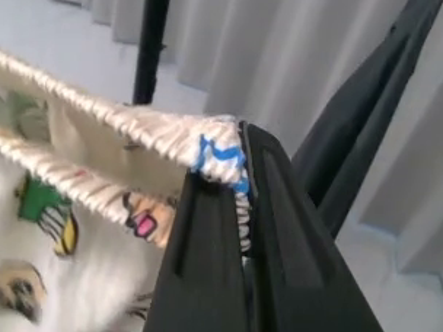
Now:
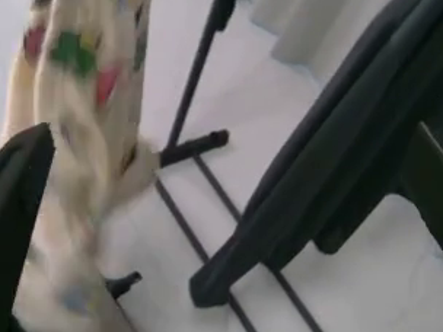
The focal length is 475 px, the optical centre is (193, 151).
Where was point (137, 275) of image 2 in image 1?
out of view
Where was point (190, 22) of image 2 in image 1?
[121, 95]
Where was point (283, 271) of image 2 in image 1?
hidden
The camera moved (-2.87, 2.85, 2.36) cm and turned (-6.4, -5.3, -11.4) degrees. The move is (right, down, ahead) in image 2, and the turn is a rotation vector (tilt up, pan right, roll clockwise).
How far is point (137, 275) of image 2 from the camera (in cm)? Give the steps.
In image 1: out of view, so can't triangulate
Estimated depth ≈ 88.5 cm
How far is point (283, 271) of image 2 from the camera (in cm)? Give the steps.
In image 1: hidden, so can't triangulate
Estimated depth ≈ 116.6 cm
